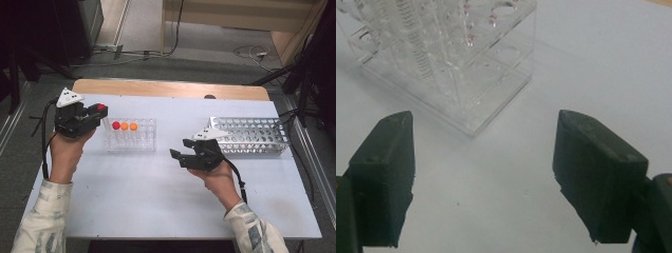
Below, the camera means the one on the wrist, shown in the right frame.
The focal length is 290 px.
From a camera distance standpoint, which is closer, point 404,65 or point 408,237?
point 408,237

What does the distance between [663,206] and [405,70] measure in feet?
0.717

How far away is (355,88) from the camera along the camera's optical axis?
0.866 ft

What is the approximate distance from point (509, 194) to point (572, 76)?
124 mm

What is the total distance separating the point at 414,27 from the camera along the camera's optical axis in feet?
0.644

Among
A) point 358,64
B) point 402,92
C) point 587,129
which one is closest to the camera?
point 587,129

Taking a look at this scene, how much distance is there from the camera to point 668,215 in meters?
0.066

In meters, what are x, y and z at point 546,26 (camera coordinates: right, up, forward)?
(0.041, 0.101, 0.311)

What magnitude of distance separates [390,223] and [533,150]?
15.7 cm

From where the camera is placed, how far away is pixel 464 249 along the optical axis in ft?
0.582

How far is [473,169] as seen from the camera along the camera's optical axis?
0.211 meters

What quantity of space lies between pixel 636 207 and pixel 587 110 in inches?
6.70

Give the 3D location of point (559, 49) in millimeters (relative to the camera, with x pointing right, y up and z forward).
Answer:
(51, 72, 288)

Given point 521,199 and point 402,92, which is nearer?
point 521,199

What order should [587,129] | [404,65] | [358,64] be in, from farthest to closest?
[358,64] → [404,65] → [587,129]

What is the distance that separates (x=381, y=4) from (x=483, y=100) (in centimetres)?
10.3

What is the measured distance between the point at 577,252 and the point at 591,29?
21.5cm

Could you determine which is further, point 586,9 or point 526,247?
point 586,9

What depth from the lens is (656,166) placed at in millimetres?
213

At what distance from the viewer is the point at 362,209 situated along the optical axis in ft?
0.232

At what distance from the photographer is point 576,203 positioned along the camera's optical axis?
93 millimetres

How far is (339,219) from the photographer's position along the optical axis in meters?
0.057

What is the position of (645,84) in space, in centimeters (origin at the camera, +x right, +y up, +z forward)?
(11.4, 3.4, 25.8)
